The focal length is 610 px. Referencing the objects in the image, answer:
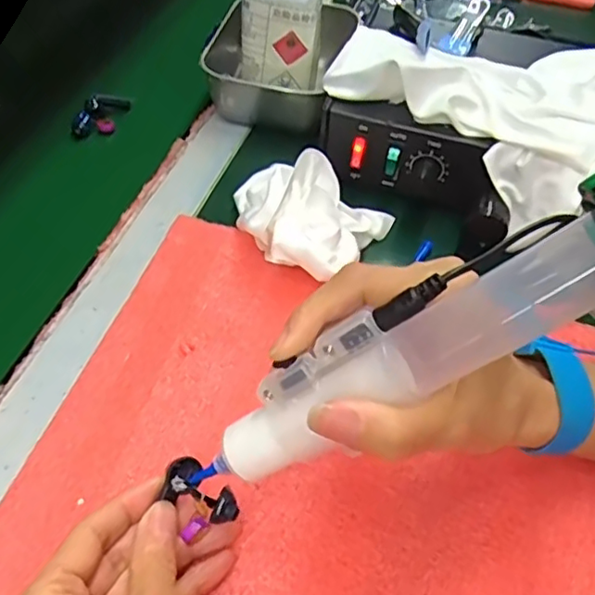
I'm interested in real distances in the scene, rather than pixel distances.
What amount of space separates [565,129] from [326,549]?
0.915 feet

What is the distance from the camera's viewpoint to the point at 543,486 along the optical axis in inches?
11.42

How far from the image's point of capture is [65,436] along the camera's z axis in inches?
11.42

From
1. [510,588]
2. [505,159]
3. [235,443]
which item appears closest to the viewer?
[235,443]

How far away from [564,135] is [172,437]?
28.4 cm

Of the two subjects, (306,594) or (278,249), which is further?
(278,249)

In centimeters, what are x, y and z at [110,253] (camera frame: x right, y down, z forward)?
(-11.6, -2.7, 38.0)

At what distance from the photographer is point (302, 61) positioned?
0.416 m

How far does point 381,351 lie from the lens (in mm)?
203

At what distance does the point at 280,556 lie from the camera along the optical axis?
26.4 cm

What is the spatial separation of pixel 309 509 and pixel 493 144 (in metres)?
0.238

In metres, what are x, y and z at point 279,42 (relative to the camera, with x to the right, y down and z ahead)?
(-0.012, -0.170, 0.406)

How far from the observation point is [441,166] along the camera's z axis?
39.2cm

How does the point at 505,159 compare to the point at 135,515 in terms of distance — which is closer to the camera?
the point at 135,515

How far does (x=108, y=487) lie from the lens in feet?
0.910

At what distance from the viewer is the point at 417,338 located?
20.8cm

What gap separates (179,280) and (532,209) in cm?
21.7

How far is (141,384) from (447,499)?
159mm

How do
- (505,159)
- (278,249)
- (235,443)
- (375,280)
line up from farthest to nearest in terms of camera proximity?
(505,159) > (278,249) > (235,443) > (375,280)

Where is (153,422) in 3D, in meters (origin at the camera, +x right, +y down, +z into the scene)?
(-0.070, 0.061, 0.299)

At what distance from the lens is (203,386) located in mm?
314

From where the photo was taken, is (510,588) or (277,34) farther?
(277,34)

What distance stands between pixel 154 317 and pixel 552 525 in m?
0.224
